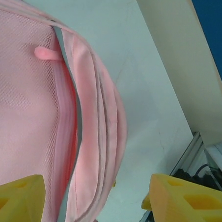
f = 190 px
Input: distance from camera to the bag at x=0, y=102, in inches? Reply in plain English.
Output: In camera coordinates, the bag at x=0, y=102 has a depth of 6.7 in.
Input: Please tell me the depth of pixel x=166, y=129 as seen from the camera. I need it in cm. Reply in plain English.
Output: From the viewpoint of this photo, pixel x=166, y=129 is 58.2 cm away.
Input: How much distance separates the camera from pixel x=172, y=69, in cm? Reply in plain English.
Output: From where the picture was taken, pixel x=172, y=69 is about 70.0 cm away.
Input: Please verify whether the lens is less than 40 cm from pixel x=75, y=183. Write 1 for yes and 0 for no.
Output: 1
